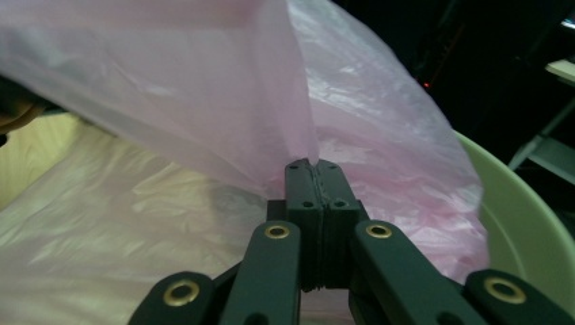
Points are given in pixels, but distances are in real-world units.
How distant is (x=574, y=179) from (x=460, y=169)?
185.6cm

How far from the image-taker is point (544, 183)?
167.7 centimetres

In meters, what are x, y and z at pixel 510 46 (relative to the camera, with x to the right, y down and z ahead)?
(1.014, -0.525, 1.326)

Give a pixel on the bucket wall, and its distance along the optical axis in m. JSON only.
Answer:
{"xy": [521, 224], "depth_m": 0.198}

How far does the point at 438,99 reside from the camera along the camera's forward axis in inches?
71.35

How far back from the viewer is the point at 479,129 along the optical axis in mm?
1490

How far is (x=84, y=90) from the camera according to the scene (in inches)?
5.52

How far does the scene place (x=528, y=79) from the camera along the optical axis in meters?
1.323

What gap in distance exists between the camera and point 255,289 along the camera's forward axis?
5.3 cm

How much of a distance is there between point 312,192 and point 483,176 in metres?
0.201

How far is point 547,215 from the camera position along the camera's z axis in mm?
184

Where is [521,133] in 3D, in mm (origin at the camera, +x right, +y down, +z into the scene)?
(1266, -157, 1578)

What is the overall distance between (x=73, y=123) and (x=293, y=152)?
1.483 ft

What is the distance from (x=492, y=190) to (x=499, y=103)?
4.873 ft

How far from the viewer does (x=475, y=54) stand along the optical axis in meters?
1.539

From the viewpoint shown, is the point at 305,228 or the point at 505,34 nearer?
the point at 305,228

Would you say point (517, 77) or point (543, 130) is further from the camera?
point (543, 130)

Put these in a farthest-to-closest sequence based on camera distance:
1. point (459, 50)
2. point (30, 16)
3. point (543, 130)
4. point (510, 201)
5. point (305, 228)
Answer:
point (459, 50), point (543, 130), point (510, 201), point (30, 16), point (305, 228)
